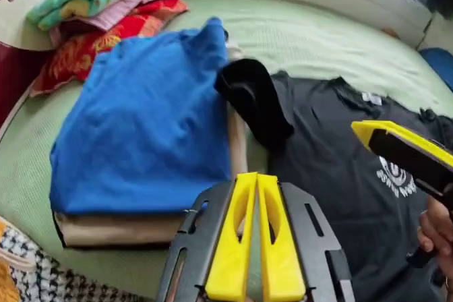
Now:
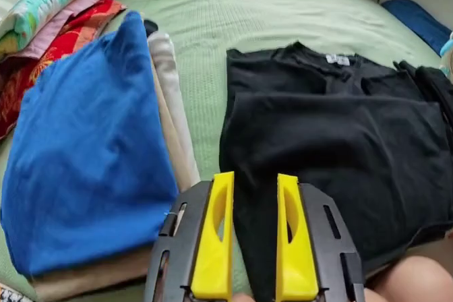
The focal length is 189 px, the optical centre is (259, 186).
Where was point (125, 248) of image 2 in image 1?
[175, 209]
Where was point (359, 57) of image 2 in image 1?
[390, 100]
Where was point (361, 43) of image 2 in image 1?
[395, 87]
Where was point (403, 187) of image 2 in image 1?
[411, 217]
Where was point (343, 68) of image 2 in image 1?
[375, 107]
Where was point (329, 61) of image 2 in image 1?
[365, 98]
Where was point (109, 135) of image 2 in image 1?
[182, 113]
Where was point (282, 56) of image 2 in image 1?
[325, 87]
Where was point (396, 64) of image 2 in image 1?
[423, 111]
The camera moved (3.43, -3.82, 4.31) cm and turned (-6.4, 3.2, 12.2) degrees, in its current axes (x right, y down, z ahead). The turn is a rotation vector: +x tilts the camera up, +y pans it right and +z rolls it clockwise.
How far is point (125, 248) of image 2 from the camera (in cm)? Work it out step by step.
Match in image 1: (175, 209)
Lens distortion: too large to triangulate
Depth ≈ 15.9 cm
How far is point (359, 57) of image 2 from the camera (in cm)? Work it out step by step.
Match in image 1: (390, 100)
Lens distortion: too large to triangulate
Depth ≈ 42.5 cm
